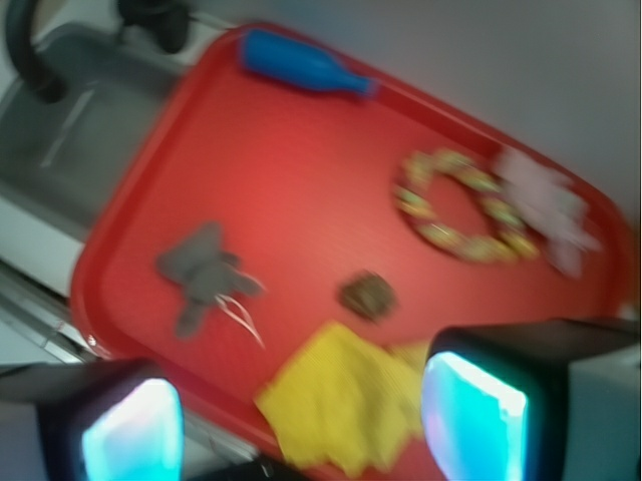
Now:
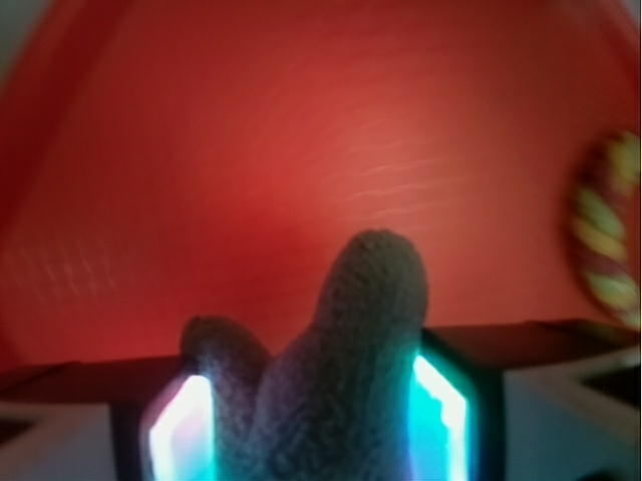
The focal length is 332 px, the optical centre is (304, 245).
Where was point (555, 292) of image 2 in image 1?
[470, 267]
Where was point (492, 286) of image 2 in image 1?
[424, 263]
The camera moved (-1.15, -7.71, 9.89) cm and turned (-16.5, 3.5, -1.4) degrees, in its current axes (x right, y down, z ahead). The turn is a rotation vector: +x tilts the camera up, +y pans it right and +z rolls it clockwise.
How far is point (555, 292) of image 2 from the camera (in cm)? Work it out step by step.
Match in image 1: (470, 267)
Lens distortion: too large to triangulate
Depth ≈ 15.8 cm
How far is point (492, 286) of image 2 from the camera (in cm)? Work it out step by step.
Match in image 1: (424, 263)
Lens distortion: small
Corrected for the turn = (424, 263) rotated by (16.5, -3.5, 1.4) degrees = (405, 169)
Parallax in y = 169 - 286 = -117 px
Pixels from centre = 169 - 245 = -76 px
Depth = (focal length · move down - pixels from centre · move ahead) / parallax = (332 · (-7.71) - (-76) · 9.89) / (-117) = (-2559.72 - (-751.64)) / (-117) = -1808.08 / (-117) = 15.5 cm
